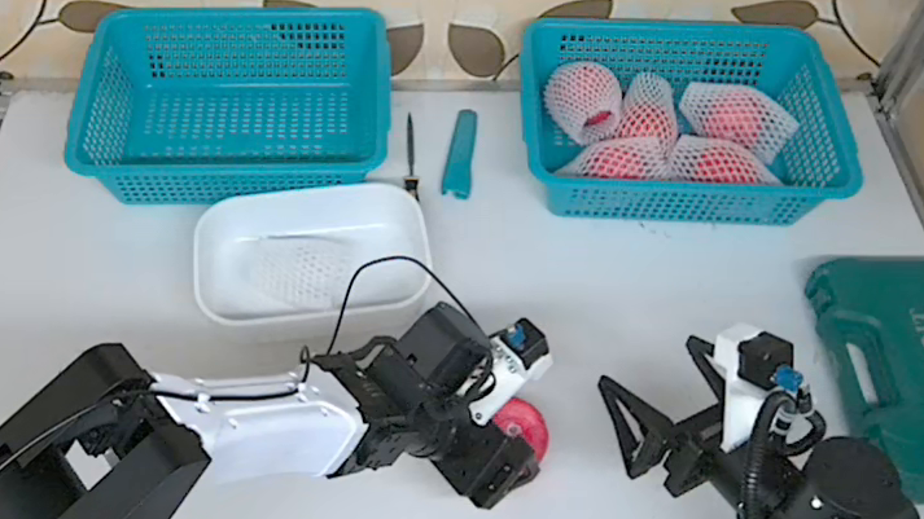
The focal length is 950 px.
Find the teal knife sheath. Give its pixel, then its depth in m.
(459, 162), 1.156 m
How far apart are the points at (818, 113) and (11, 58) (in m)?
0.998
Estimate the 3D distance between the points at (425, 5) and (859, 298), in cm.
58.5
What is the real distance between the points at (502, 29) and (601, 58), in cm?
12.8
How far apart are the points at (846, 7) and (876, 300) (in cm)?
40.5
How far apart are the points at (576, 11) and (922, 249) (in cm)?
47.6
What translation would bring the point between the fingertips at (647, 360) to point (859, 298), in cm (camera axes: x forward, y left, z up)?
17.0, -26.4, 3.2
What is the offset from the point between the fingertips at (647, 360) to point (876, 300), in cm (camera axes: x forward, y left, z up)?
16.0, -27.7, 3.0
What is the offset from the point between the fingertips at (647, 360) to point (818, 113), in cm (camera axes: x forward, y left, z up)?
28.4, -27.5, 22.9
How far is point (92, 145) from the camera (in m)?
1.074
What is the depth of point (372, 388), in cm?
69.1
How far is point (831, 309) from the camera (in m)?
0.971
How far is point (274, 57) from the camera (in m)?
1.203
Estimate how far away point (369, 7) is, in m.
1.163
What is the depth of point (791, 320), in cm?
102.6
